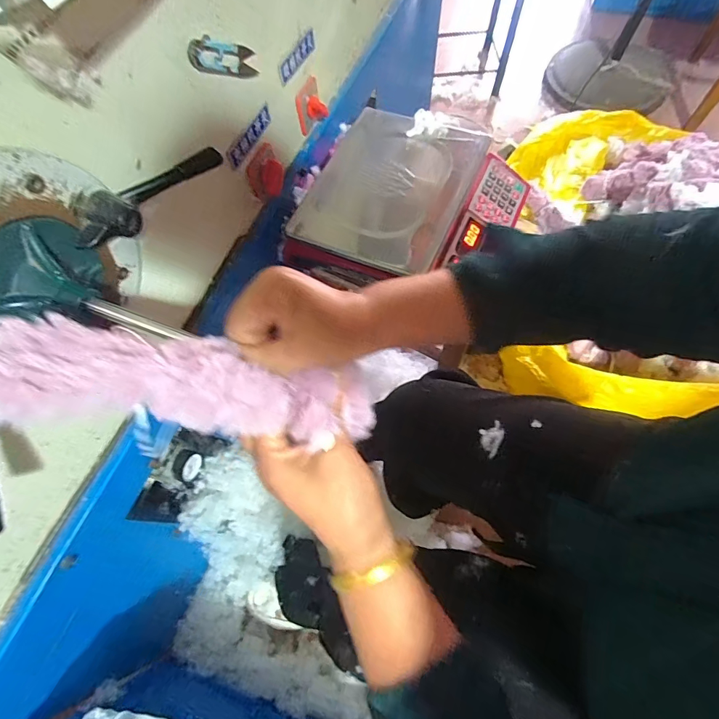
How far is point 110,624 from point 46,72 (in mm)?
676

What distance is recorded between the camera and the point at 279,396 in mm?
257

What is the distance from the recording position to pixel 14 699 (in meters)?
0.45

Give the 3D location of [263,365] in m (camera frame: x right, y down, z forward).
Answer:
(-0.062, 0.004, 0.259)

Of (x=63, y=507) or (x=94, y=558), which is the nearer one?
(x=63, y=507)

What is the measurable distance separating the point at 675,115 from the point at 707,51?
304 millimetres

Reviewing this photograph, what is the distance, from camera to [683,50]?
1493 mm

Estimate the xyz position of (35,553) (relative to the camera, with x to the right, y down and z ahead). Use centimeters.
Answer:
(-33.3, 20.0, 41.7)

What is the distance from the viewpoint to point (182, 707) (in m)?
0.65

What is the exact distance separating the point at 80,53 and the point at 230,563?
0.77 m

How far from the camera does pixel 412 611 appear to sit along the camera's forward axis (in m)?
0.26

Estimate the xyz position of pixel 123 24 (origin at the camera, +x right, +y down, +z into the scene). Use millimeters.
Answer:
(-190, -271, 327)

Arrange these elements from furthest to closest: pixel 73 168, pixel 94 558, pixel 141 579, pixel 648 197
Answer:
pixel 648 197 → pixel 141 579 → pixel 94 558 → pixel 73 168

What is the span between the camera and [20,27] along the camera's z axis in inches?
10.46

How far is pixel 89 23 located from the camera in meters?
0.30

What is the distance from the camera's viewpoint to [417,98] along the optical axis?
4.859 feet

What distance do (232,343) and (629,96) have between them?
179.2cm

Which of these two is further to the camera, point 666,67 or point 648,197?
point 666,67

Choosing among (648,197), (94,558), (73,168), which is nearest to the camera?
(73,168)

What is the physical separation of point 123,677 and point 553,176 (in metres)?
1.46

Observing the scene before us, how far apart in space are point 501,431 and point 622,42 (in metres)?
1.64

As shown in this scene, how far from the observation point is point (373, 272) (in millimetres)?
587

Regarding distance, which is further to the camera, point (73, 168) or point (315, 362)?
point (73, 168)
